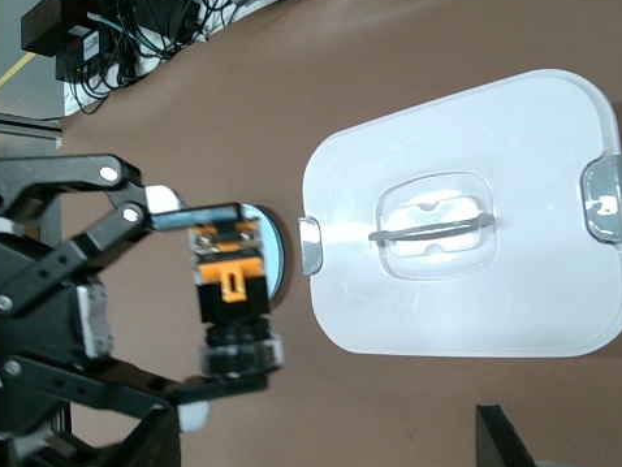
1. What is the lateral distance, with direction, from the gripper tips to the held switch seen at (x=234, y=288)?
42 mm left
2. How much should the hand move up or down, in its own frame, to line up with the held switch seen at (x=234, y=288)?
30 mm up
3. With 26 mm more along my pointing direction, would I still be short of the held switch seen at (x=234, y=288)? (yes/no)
Yes
